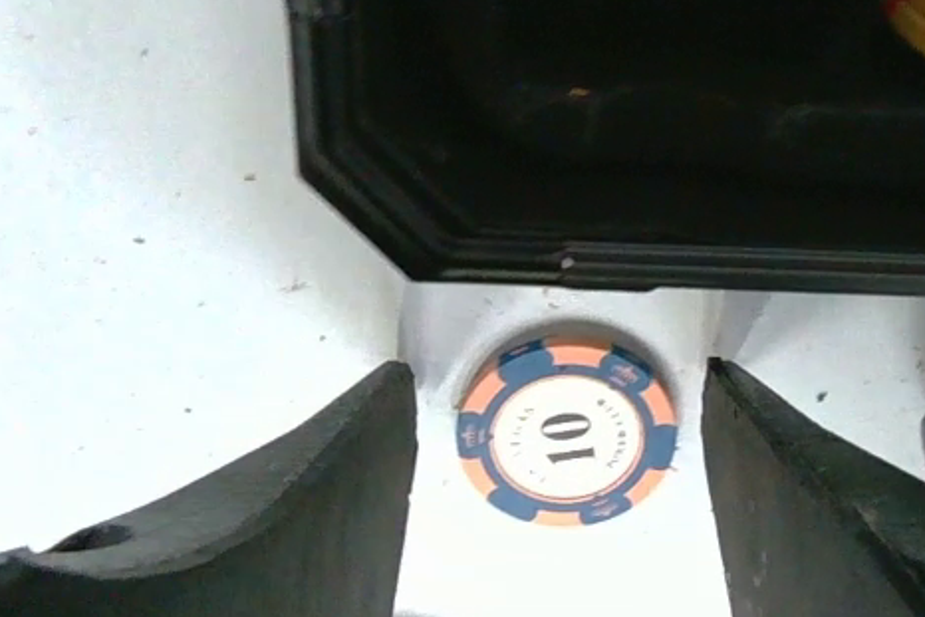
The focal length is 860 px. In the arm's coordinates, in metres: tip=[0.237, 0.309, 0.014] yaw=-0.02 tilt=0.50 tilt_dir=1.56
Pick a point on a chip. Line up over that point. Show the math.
Chip: pixel (568, 413)
Where the gripper would land: (558, 376)
Offset right in the picture ≈ 0.001 m
Offset up in the picture ≈ -0.009 m
Picture right, in the arm's axes = (cos(yaw), sin(yaw)) = (cos(-0.02), sin(-0.02)) = (1.000, -0.020)
Picture up, in the arm's axes = (-sin(yaw), cos(yaw)) = (0.020, 1.000)
Move = offset right × picture right + offset up × picture up = 0.001 × (1.000, -0.020) + (-0.009) × (0.020, 1.000) = (0.001, -0.009) m
Target = tip + move = (0.237, 0.309) + (0.001, -0.009) = (0.238, 0.300) m
Length of the move = √(0.001² + (-0.009)²) = 0.009 m
Lined up before the move (within 0.02 m)? 0.009 < 0.02, so yes
